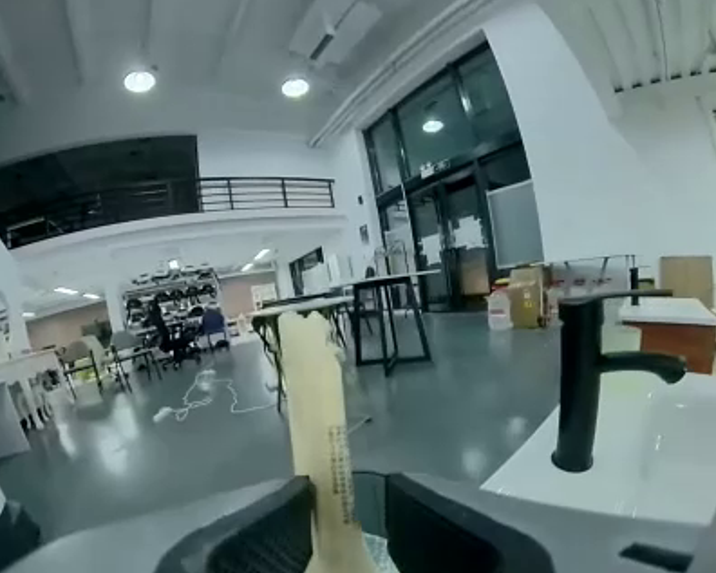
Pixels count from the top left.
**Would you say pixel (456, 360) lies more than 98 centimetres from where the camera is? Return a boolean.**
true

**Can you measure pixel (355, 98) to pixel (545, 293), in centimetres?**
About 533 centimetres, straight-line.

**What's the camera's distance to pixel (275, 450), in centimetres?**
It's roughly 113 centimetres from the lens.

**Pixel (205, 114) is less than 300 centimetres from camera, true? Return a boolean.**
false

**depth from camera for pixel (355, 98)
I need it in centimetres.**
Approximately 553 centimetres.

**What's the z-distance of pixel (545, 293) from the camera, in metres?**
2.99 metres from the camera.

